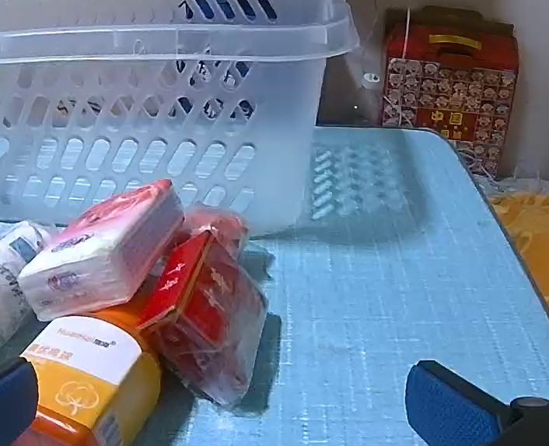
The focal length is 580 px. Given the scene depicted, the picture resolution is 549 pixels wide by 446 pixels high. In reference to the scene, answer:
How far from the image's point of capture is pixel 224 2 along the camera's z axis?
0.42m

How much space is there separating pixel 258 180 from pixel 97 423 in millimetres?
173

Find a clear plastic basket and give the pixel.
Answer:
[113,111]

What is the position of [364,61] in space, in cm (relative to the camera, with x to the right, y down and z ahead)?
(17.7, -31.1, 108.4)

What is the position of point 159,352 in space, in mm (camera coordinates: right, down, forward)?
(-45, 51, 219)

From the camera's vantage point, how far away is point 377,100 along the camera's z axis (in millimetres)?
1121

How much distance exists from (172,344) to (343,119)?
0.98m

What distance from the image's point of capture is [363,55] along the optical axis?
107.6cm

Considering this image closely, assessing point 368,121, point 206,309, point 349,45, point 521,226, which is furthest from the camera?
point 368,121

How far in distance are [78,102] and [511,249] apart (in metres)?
0.27

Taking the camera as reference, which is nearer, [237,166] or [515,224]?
[237,166]

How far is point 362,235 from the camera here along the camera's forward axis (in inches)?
13.68

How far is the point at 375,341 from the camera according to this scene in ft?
0.89

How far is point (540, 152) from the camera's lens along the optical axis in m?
1.15

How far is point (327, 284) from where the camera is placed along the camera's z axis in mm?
307

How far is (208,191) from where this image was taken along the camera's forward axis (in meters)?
0.32

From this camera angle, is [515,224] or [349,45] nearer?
[349,45]

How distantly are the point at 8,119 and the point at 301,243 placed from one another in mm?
185
